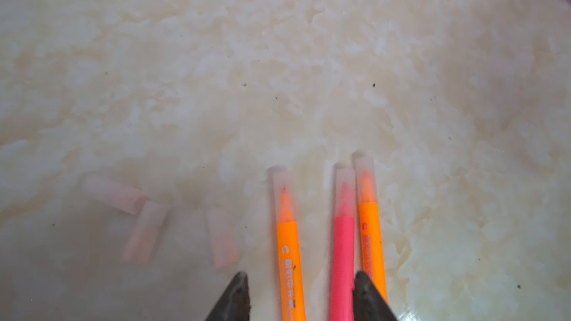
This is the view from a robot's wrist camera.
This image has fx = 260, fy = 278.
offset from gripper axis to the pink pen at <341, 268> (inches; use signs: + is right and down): (1.2, 2.8)
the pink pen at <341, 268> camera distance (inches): 7.2
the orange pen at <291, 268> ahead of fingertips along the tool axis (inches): 2.3
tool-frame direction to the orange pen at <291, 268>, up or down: down
